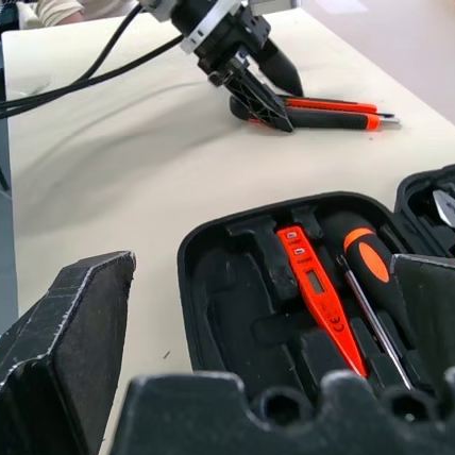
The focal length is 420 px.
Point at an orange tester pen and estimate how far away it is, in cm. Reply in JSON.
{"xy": [321, 298], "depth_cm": 23.7}
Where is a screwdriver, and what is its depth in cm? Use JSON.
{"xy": [369, 266], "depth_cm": 24.7}
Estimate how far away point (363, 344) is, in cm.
21.9
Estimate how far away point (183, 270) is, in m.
0.243
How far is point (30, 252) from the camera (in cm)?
29.3
